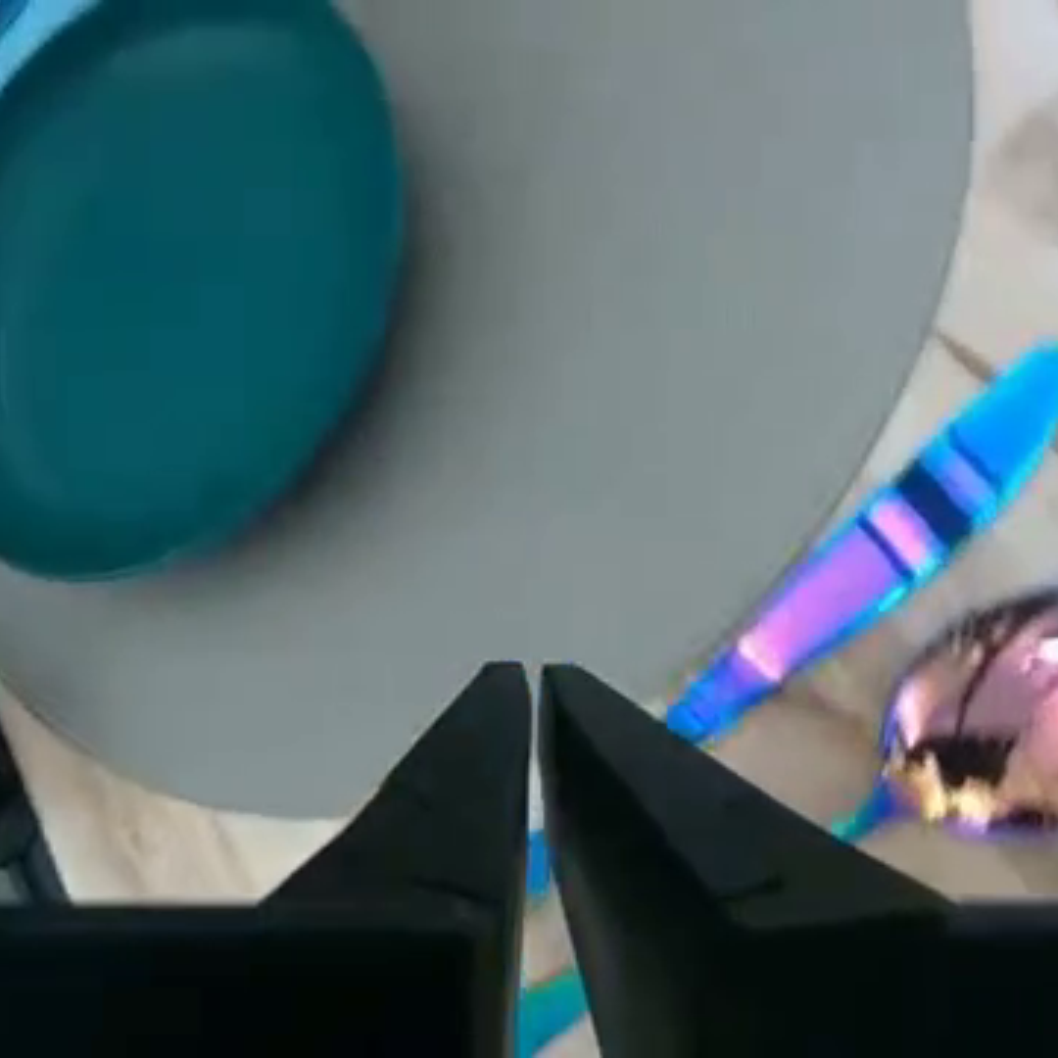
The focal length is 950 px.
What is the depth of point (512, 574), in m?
0.253
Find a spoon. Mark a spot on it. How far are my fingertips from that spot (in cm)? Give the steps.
Where the fingertips would meet: pixel (531, 696), depth ~ 10.9 cm
Spoon: pixel (1056, 695), depth ~ 18.9 cm
Ahead = object depth - fingertip depth = 18.9 - 10.9 = 8.0 cm
Right of the fingertips ~ 11.4 cm
Down from the fingertips ~ 1.4 cm
Straight-line distance = sqrt(ahead**2 + right**2 + down**2) = sqrt(8.0**2 + 11.4**2 + 1.4**2) = 14.0 cm
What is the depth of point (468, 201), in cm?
27.8
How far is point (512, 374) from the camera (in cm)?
26.3
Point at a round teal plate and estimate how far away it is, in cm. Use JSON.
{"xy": [168, 230], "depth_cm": 31.7}
